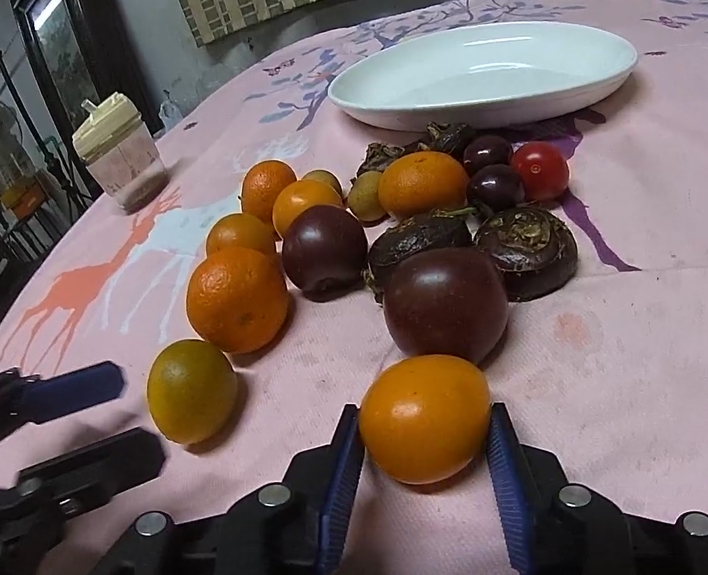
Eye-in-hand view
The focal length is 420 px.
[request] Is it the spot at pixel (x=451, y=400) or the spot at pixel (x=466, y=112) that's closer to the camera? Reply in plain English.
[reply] That would be the spot at pixel (x=451, y=400).
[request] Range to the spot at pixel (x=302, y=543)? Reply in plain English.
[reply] About 6.7cm from the camera.
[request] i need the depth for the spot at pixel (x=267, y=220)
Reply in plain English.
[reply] Around 23.7cm.
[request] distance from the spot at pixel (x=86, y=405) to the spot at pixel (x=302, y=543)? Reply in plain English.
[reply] 15.4cm
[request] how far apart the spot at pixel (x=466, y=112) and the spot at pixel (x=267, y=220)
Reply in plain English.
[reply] Best guess: 13.0cm.
